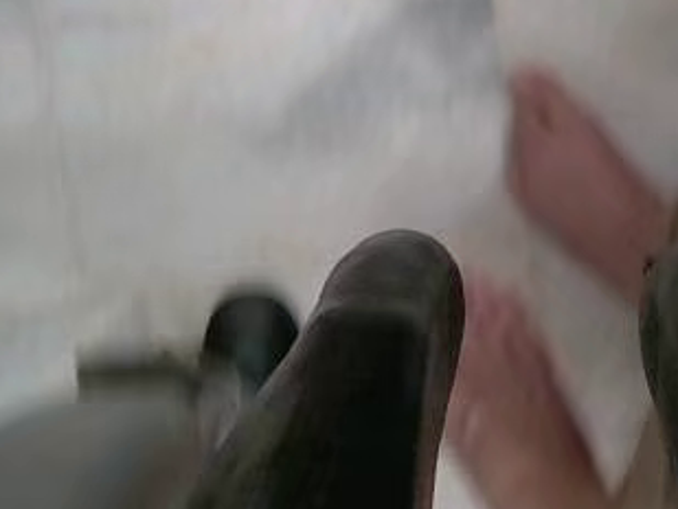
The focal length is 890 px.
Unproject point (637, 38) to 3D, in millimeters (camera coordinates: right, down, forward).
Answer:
(214, -156, 603)

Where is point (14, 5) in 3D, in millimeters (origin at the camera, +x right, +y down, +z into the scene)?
(-219, -171, 633)

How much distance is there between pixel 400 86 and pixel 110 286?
0.814ft

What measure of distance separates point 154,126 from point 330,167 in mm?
124

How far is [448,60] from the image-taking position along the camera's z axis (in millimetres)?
614

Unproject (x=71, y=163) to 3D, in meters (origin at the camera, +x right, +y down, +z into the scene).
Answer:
(-0.183, -0.064, 0.643)

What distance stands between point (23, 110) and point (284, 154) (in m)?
0.179

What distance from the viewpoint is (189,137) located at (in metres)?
0.636

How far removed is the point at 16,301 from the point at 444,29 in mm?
356

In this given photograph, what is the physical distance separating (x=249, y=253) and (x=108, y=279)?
0.101m

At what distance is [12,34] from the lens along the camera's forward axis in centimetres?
63.5

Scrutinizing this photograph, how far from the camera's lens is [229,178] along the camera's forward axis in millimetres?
638

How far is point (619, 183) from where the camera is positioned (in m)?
0.581

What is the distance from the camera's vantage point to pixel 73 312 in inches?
25.84

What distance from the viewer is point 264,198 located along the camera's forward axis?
63.3 cm

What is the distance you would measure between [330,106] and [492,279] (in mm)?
169

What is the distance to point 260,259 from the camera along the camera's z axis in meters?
0.637

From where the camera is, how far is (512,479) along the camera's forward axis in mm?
577
